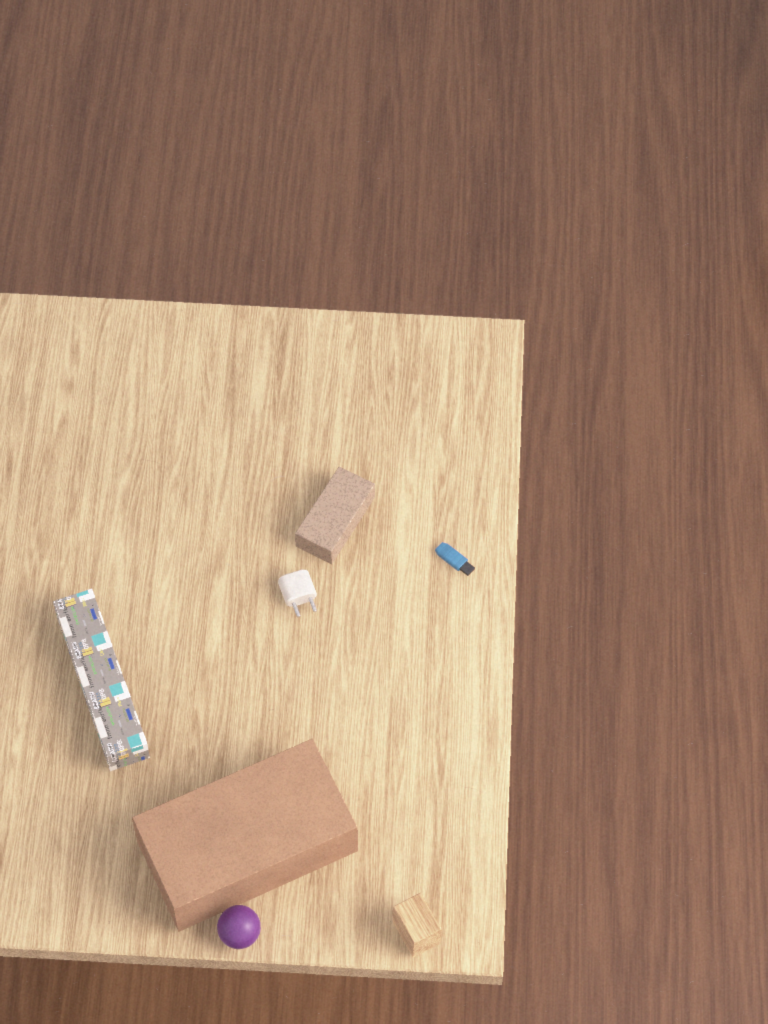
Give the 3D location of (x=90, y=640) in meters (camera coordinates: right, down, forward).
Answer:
(-0.311, 0.136, 2.470)

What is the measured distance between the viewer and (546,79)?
377.8cm

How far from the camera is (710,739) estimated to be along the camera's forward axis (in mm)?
3210

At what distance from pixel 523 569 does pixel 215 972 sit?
2.394 ft

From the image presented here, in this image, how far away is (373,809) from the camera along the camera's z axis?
2421 millimetres

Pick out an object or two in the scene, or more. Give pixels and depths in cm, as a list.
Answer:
- plug (454, 558): 255.7 cm

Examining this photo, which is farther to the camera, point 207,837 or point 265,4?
point 265,4

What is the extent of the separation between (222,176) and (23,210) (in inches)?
12.43

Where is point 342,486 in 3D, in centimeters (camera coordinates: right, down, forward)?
(-4.6, -2.8, 257.4)

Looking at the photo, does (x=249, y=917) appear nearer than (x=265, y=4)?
Yes

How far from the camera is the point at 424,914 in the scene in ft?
7.604

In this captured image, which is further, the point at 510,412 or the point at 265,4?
the point at 265,4

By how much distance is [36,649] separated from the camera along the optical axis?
2.507 metres

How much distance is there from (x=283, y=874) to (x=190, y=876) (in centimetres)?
10.0

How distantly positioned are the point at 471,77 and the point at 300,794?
1.749 metres

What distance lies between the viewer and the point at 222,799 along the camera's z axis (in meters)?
2.351

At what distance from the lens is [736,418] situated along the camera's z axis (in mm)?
3465

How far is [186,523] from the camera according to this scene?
2585 mm
